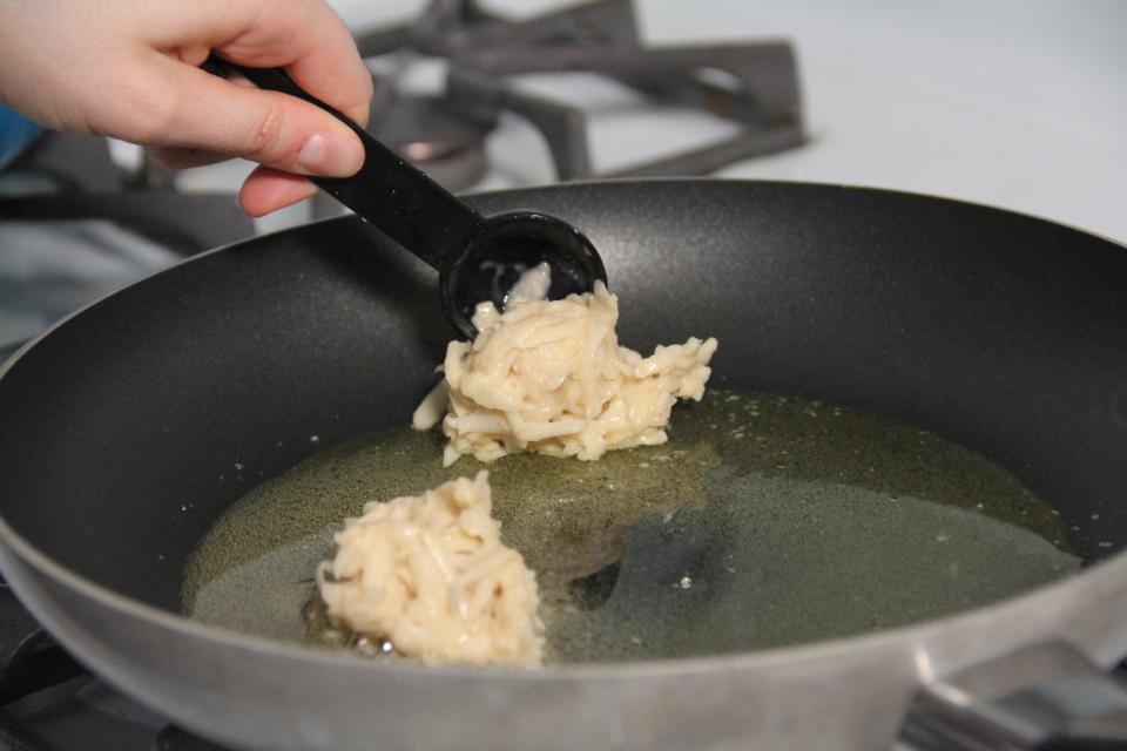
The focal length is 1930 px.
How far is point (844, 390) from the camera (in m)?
0.469
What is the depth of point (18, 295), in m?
0.555
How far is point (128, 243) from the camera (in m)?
0.573
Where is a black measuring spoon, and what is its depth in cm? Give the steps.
Location: (446, 221)
Opposite edges: (203, 66), (587, 291)
Size in the image = √((587 − 203)² + (291 − 66)²) = 445 px
Physical size ≈ 10.5 cm
Depth = focal length × physical size / size in the image = 1930 × 10.5 / 445 = 45.5 cm
